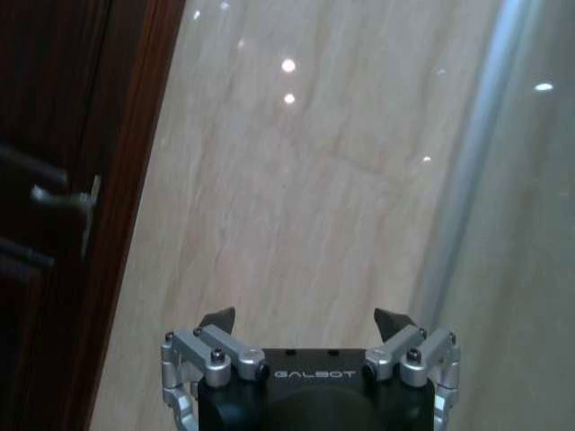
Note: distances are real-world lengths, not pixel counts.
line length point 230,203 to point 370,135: 26 cm
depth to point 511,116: 51 cm
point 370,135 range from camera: 51 cm
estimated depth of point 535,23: 50 cm
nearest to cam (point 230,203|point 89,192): point 230,203
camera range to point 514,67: 51 cm
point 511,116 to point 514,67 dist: 6 cm
